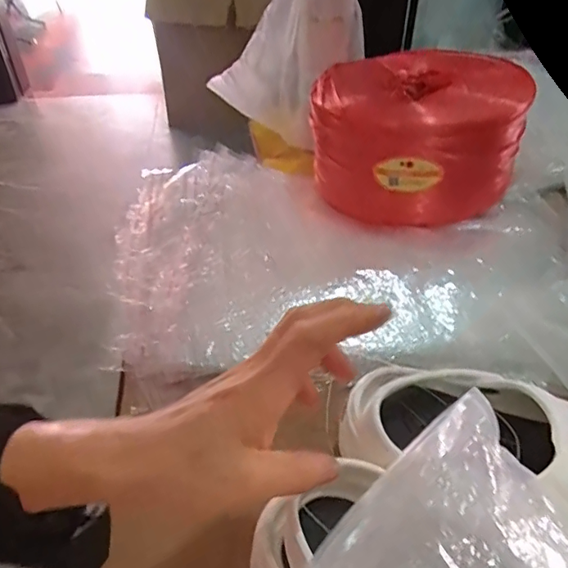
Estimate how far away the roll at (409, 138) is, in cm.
66.5
